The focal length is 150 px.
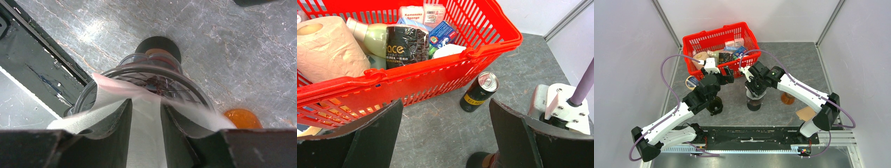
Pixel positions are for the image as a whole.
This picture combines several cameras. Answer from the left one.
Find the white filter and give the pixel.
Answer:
(108, 96)

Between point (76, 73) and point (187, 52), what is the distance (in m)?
0.24

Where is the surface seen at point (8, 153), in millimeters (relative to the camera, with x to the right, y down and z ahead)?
(-29, 14, 31)

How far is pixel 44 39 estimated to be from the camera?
0.31m

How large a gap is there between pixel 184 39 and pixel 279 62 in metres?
0.18

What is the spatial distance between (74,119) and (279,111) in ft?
1.29

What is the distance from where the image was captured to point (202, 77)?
0.997ft

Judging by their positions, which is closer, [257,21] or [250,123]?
[257,21]

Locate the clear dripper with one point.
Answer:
(190, 89)

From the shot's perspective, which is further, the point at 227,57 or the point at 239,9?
the point at 227,57

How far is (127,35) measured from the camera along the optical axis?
0.937 feet

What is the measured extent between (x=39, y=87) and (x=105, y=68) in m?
0.17

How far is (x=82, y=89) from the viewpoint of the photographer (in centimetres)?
34.1

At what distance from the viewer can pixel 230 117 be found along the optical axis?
32.0 cm

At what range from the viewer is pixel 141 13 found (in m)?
0.27

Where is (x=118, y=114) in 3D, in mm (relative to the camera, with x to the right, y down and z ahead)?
(-20, 20, 100)

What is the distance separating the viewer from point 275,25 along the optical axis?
254 millimetres

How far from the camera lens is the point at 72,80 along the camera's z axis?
1.101 ft
